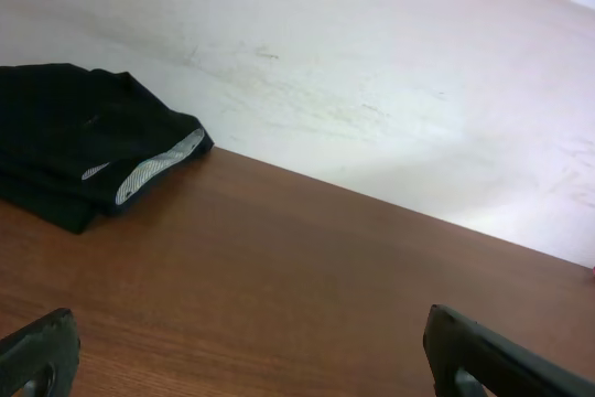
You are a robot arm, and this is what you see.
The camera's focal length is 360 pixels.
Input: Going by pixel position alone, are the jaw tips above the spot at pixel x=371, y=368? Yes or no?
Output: Yes
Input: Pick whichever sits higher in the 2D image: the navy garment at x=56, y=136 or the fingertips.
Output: The navy garment at x=56, y=136
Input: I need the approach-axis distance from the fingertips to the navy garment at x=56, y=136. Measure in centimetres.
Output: Approx. 31.4 centimetres
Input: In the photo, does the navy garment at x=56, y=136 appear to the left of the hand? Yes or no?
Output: Yes
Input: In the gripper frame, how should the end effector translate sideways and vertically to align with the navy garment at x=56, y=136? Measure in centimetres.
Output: 22.0 centimetres to the left, 3.8 centimetres down
